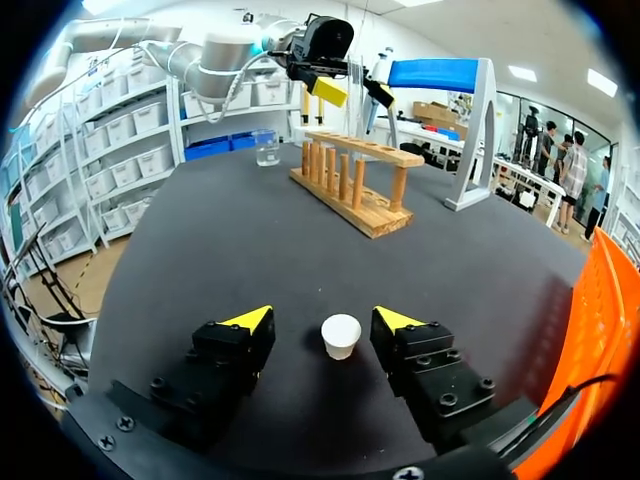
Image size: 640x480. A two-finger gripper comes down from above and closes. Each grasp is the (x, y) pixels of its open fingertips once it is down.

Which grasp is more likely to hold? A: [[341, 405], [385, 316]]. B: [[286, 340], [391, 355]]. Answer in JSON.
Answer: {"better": "B", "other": "slips"}

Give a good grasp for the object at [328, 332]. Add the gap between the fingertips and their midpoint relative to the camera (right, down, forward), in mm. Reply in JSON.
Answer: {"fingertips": [[304, 341], [374, 349]], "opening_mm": 43, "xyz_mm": [9, 68, 115]}

